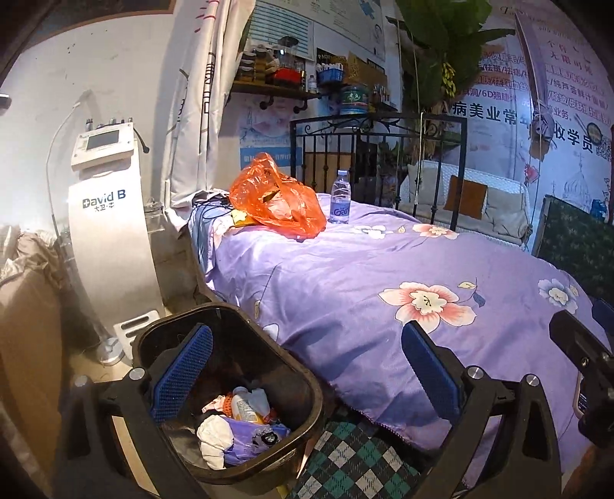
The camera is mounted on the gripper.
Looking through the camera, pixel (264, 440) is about 11 inches away.
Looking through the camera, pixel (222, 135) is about 52 inches away.
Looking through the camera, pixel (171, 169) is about 38 inches away.
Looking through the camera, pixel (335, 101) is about 71 inches away.
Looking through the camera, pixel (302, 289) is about 17 inches away.
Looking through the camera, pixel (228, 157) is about 55 inches away.
